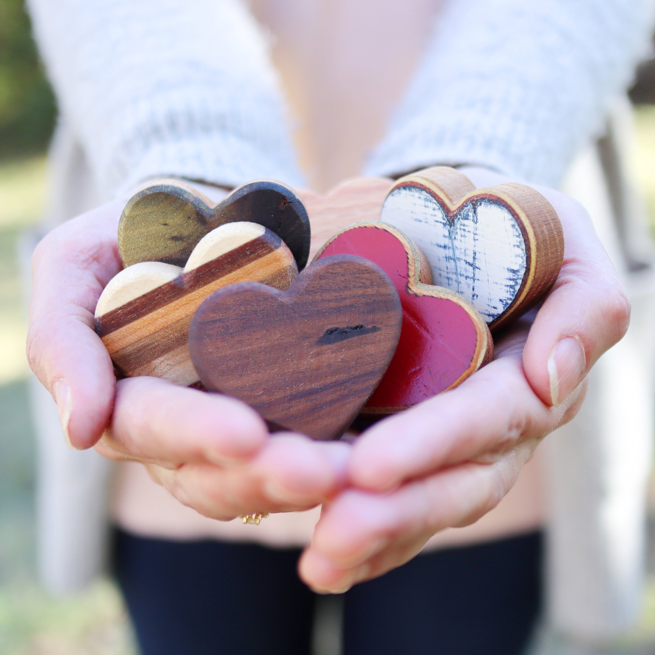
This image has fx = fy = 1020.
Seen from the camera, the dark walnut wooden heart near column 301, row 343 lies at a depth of 28.7 centimeters.
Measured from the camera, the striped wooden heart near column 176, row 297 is 30.0 centimeters away.
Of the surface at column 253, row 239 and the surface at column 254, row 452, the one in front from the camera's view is the surface at column 254, row 452.
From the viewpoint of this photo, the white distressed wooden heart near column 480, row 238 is 30.8 centimeters away.
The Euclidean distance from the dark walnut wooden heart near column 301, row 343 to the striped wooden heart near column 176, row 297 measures 4.2 centimeters.
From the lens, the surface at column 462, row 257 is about 31.6 centimeters away.
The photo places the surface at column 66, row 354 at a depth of 27.1 centimeters.
